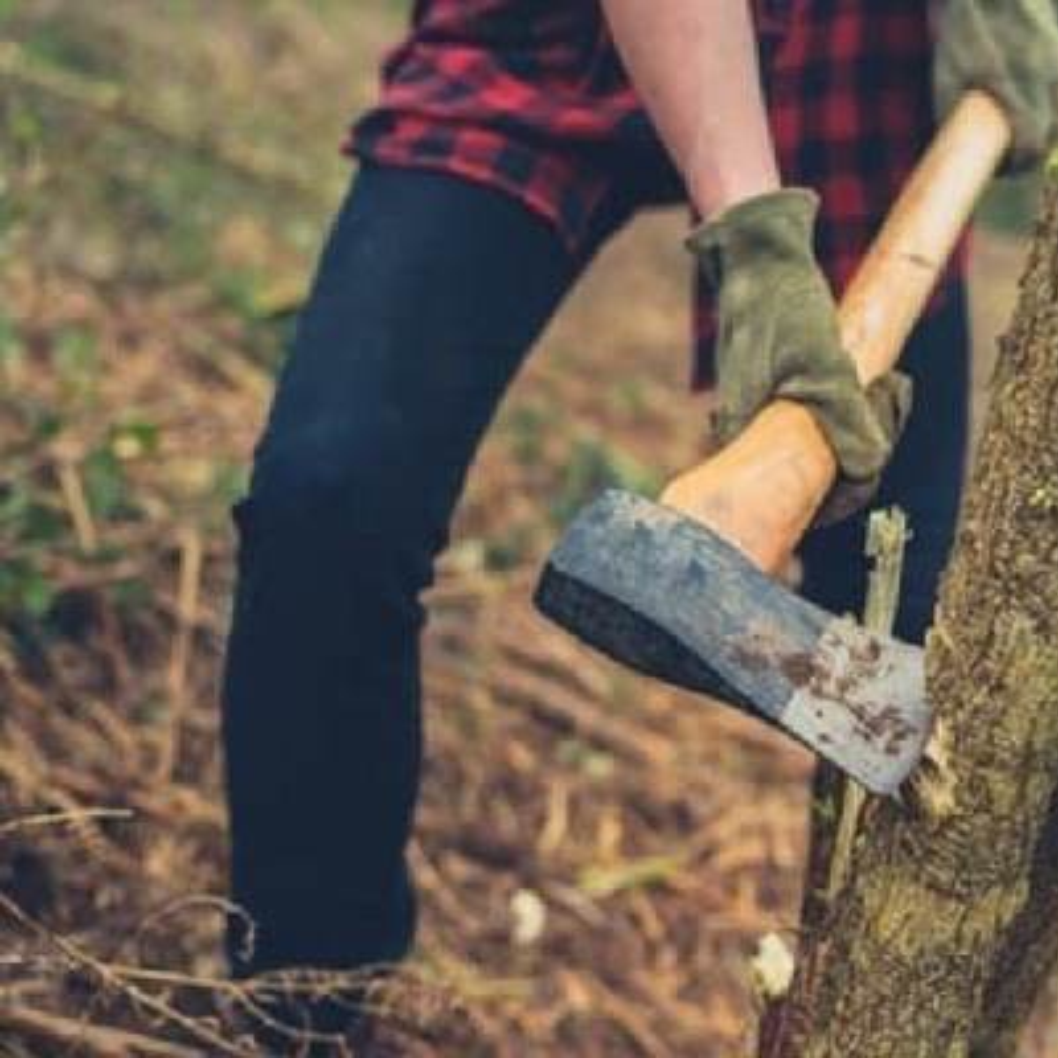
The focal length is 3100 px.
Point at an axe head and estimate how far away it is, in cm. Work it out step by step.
Pixel: (736, 633)
Edge pixels: (562, 538), (921, 739)
Size in the image = √((921 − 562)² + (739 − 538)²) = 411 px
Real size ≈ 18.2 cm
Distance = focal length × real size ÷ size in the image = 3100 × 18.2 ÷ 411 = 137.3 cm
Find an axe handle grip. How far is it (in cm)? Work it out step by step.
Pixel: (874, 334)
Edge pixels: (731, 540), (995, 107)
Size in the image = √((995 − 731)² + (540 − 107)²) = 507 px
Real size ≈ 25.7 cm
Distance = focal length × real size ÷ size in the image = 3100 × 25.7 ÷ 507 = 157.1 cm
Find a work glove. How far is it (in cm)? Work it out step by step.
Pixel: (792, 339)
Edge pixels: (731, 207), (866, 501)
Size in the image = √((866 − 731)² + (501 − 207)²) = 324 px
Real size ≈ 15.8 cm
Distance = focal length × real size ÷ size in the image = 3100 × 15.8 ÷ 324 = 151.2 cm
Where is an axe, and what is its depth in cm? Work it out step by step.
Pixel: (757, 517)
Edge pixels: (704, 691), (969, 93)
Size in the image = √((969 − 704)² + (691 − 93)²) = 654 px
Real size ≈ 29.0 cm
Distance = focal length × real size ÷ size in the image = 3100 × 29.0 ÷ 654 = 137.5 cm
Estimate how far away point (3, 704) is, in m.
2.051
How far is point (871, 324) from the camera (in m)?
1.569
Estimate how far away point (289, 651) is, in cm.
155.8
